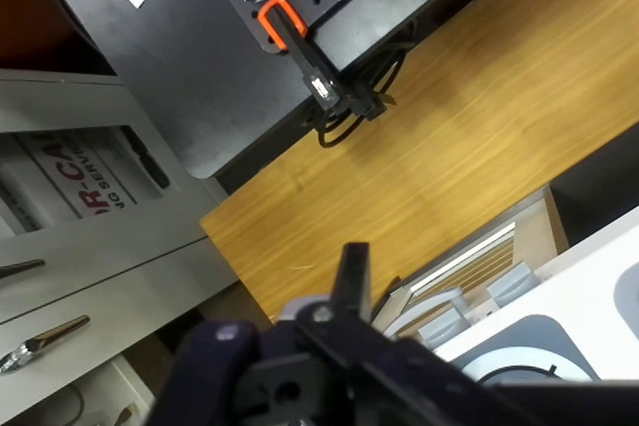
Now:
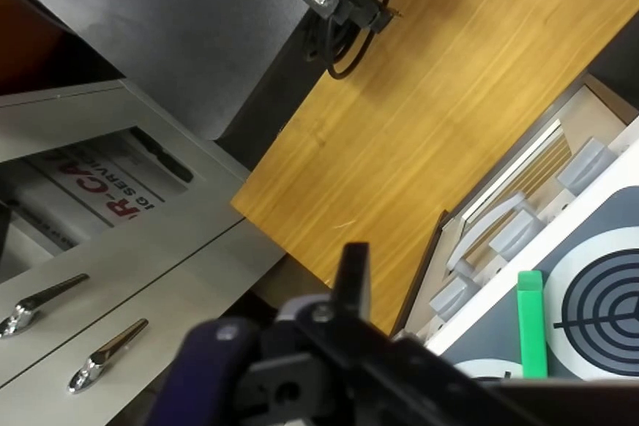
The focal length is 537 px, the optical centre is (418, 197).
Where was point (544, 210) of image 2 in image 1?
[473, 311]
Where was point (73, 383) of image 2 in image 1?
[0, 365]
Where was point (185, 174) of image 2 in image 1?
[162, 180]
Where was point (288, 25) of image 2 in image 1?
[292, 101]
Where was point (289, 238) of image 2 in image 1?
[246, 268]
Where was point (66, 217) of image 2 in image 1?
[36, 197]
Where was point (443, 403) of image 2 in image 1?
on the gripper
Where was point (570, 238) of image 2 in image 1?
[484, 345]
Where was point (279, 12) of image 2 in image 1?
[287, 87]
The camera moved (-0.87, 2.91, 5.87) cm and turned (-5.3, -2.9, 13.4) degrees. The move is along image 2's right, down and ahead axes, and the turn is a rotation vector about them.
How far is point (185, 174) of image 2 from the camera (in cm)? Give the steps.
Same point in image 1: (162, 180)
Lens distortion: small
Without the rotation = (162, 180) rotated by (5.3, 2.9, -13.4) degrees = (191, 187)
Disparity in y = 187 - 174 = 13 px
Pixels from centre = 187 - 197 = -10 px
Depth = (focal length * move down - pixels from centre * move ahead) / disparity = (537 * 2.91 - (-10) * 5.87) / 13 = (1562.67 - (-58.7)) / 13 = 1621.37 / 13 = 124.7 cm
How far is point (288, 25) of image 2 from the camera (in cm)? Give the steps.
Same point in image 1: (292, 101)
Lens distortion: small
Without the rotation = (292, 101) rotated by (5.3, 2.9, -13.4) degrees = (293, 80)
Disparity in y = 80 - 25 = 55 px
Pixels from centre = 80 - 197 = -117 px
Depth = (focal length * move down - pixels from centre * move ahead) / disparity = (537 * 2.91 - (-117) * 5.87) / 55 = (1562.67 - (-686.79)) / 55 = 2249.46 / 55 = 40.9 cm
